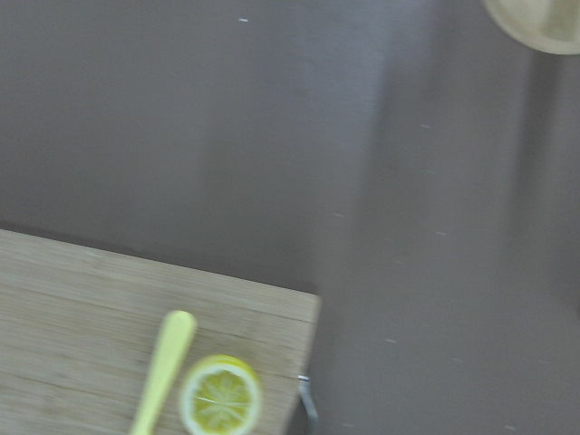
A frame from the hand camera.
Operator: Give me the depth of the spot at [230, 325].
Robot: 33.0cm
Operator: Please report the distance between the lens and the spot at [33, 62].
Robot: 36.6cm
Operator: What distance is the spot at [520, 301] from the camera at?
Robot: 33.6cm
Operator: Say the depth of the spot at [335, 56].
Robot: 35.7cm
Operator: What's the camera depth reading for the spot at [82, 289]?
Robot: 34.1cm
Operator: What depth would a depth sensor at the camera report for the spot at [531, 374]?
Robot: 33.1cm
